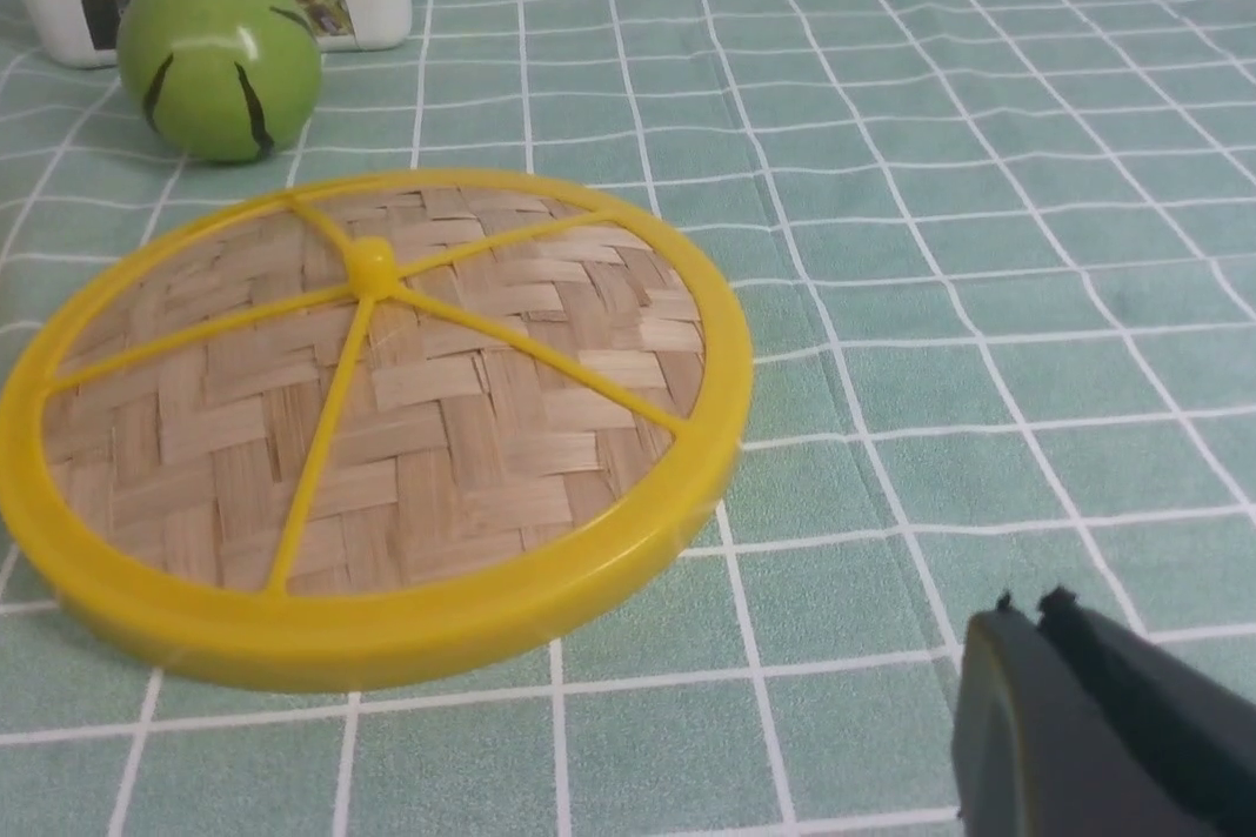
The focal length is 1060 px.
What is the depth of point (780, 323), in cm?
34.8
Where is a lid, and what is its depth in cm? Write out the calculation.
Position in the image: (371, 426)
Endpoints: (1, 511), (750, 351)
Span in the image = √((750 - 1)² + (511 - 351)²) = 766 px
Real span ≈ 20.1 cm
Depth = focal length · real span / span in the image = 1060 · 20.1 / 766 = 27.8 cm
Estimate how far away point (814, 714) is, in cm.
24.0
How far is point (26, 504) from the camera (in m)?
0.269
